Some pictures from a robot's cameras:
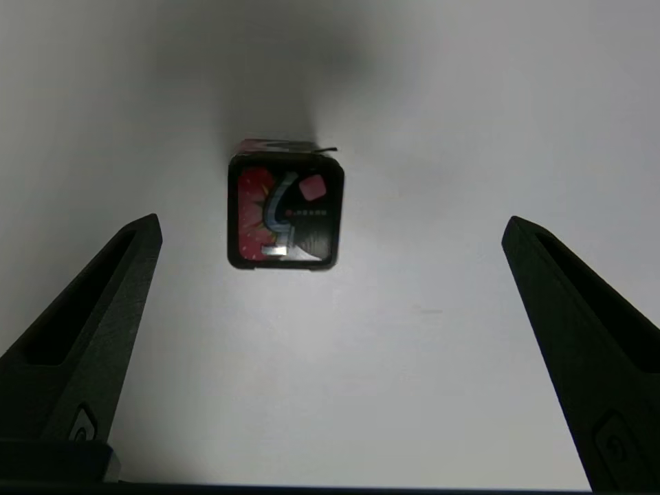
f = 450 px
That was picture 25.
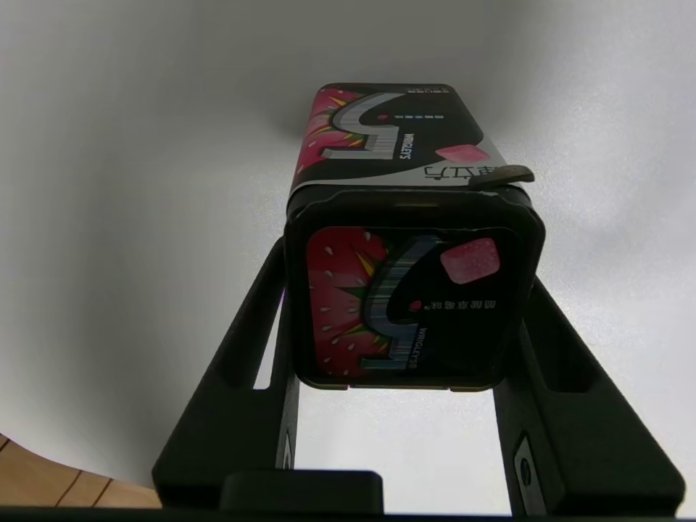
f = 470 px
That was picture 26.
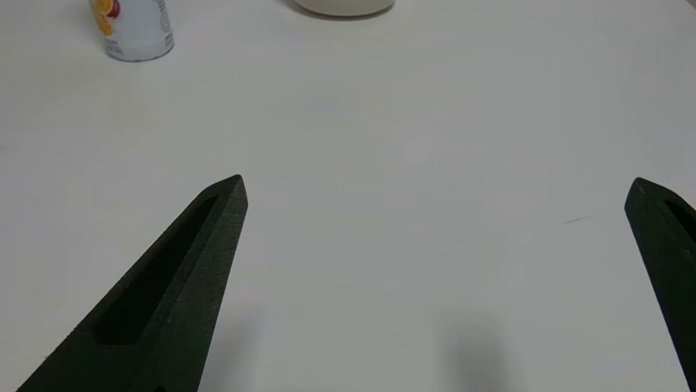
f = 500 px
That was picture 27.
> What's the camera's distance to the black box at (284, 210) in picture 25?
About 162 millimeters from the camera.
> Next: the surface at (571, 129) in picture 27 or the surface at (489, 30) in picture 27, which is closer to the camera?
The surface at (571, 129) in picture 27, I think.
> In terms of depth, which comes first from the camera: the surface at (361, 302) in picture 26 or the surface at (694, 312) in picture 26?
It's the surface at (361, 302) in picture 26.
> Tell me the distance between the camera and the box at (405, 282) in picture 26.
Approximately 95 millimeters.
